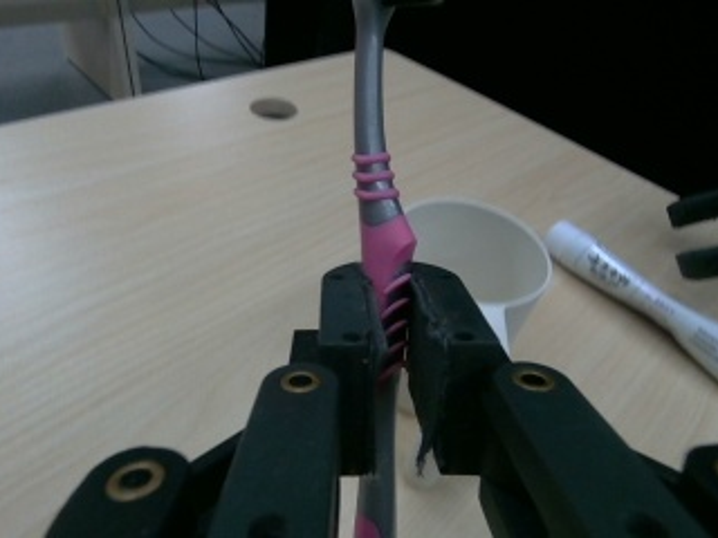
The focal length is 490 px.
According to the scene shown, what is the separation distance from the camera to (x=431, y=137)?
510mm

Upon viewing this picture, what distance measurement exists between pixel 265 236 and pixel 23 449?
0.637 ft

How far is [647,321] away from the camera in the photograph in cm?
35.6

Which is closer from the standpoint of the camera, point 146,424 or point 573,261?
point 146,424

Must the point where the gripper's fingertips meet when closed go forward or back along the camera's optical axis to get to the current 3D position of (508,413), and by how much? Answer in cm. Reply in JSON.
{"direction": "back", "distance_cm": 4.9}

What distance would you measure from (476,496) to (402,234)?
0.634 feet

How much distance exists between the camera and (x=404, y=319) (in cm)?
10.3

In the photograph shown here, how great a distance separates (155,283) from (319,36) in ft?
4.455

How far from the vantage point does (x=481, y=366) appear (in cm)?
7.6

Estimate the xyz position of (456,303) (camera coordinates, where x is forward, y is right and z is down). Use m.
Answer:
(0.089, 0.018, 0.006)

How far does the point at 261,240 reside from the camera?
0.352 m

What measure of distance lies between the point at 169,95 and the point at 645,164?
0.743 metres

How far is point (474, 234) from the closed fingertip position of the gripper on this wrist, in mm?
157

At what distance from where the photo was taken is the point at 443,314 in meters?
0.084

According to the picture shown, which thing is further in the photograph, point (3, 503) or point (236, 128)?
point (236, 128)

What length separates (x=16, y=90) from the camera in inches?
68.16

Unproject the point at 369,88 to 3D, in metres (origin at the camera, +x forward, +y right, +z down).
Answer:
(0.099, 0.002, -0.037)

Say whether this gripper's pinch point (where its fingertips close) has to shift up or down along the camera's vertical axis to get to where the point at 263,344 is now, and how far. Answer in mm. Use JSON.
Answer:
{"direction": "down", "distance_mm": 37}

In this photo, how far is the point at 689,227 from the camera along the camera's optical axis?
1.511 feet

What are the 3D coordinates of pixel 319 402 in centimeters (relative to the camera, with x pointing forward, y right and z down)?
(6.5, -0.5, 1.8)

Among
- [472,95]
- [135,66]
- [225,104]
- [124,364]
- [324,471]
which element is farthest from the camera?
[135,66]

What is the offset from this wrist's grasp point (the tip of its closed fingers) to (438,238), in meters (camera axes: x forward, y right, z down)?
(0.147, 0.035, -0.024)

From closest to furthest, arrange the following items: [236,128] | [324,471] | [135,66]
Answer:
1. [324,471]
2. [236,128]
3. [135,66]

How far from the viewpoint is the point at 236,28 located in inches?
73.31

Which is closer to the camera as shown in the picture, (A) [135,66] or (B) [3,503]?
(B) [3,503]

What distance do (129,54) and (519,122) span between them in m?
1.453

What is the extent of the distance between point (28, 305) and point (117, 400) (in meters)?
0.090
